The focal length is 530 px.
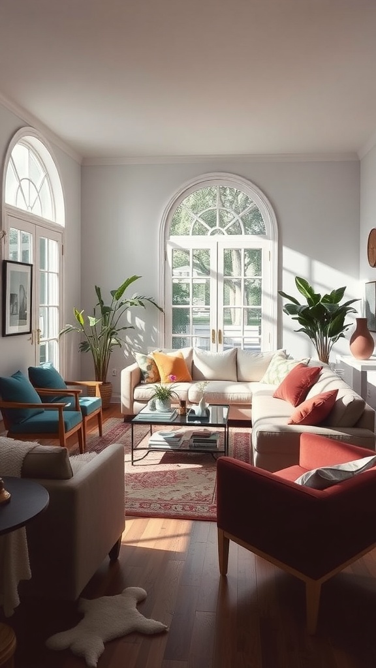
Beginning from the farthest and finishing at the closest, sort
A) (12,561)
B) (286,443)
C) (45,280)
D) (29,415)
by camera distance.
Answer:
(45,280) > (29,415) > (286,443) > (12,561)

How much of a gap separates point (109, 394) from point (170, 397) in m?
2.16

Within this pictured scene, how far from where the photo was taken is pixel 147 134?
609cm

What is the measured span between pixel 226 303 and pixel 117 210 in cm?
194

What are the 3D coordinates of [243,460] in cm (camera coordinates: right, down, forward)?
(48, 109, 458)

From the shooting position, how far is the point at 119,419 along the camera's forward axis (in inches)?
245

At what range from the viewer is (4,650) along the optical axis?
182cm

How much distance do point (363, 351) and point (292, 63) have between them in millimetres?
2903

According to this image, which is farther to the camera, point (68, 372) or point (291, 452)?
point (68, 372)

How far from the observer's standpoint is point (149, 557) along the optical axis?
9.49 ft

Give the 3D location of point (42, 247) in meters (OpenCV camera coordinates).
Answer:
(-1.66, -0.98, 6.04)

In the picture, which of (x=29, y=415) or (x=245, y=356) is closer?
(x=29, y=415)

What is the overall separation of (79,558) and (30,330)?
3.69 metres

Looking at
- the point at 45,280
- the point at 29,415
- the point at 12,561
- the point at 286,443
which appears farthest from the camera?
the point at 45,280

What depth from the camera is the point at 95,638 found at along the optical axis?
2.12m

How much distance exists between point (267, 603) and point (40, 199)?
16.9ft

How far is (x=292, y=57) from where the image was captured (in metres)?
4.15

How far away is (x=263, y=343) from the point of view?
23.1ft

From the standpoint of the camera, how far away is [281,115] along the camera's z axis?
5.46m

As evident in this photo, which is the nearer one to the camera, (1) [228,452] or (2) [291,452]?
(2) [291,452]

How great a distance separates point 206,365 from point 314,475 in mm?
4119

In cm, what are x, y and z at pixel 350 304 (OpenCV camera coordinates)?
(214, -38, 698)

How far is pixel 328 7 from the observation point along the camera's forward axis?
3.45 m
